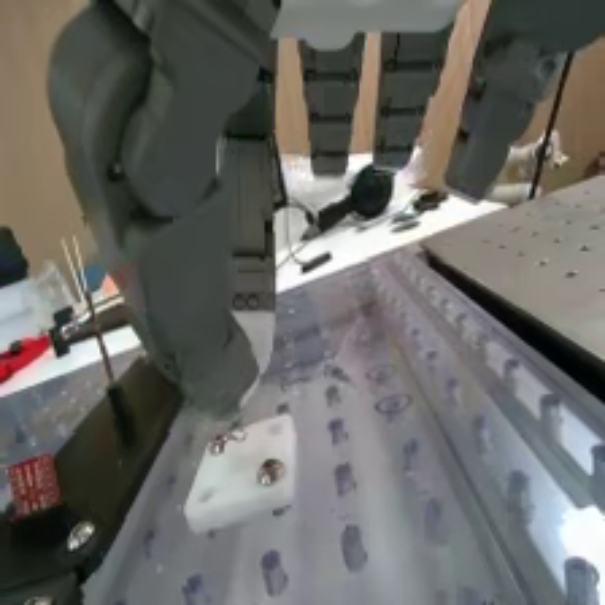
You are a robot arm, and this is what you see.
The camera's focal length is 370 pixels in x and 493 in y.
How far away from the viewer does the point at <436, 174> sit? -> 2433 millimeters
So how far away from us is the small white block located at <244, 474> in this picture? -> 138 millimeters
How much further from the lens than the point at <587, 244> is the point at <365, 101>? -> 2097 millimeters
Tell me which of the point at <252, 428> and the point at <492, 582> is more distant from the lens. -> The point at <252, 428>
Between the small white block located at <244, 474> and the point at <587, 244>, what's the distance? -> 232 millimeters
